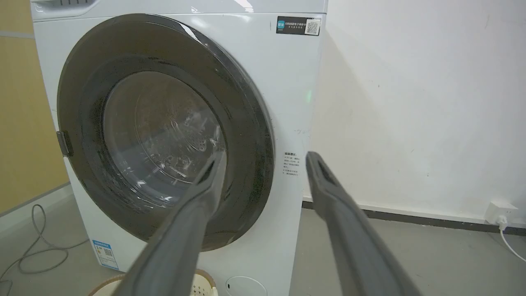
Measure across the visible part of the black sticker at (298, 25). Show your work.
Real size ≈ 6.6 cm
Endpoints: (277, 24), (320, 27)
Apparent size = √((320 − 277)² + (27 − 24)²) = 43 px
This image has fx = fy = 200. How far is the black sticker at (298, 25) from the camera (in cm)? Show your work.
Depth = focal length × real size ÷ apparent size = 200 × 6.6 ÷ 43 = 30.7 cm
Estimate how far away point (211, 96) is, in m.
0.347
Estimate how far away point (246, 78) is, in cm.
31.2
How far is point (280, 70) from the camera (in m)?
0.333
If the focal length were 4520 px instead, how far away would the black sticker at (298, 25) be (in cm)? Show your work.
Depth = focal length × real size ÷ apparent size = 4520 × 6.6 ÷ 43 = 693.8 cm
